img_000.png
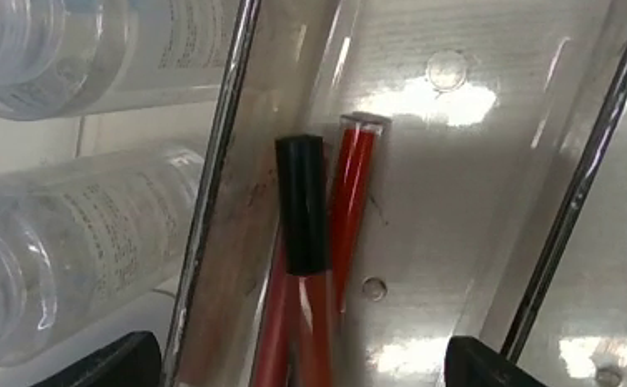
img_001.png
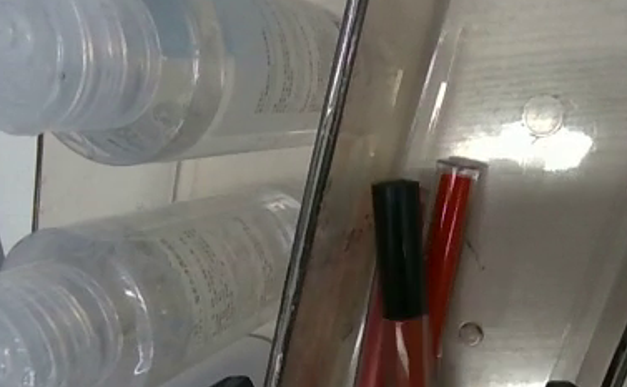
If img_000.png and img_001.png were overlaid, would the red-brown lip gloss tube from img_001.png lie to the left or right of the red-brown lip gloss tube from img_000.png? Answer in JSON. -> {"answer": "right"}
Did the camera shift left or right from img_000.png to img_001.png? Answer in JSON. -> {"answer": "left"}
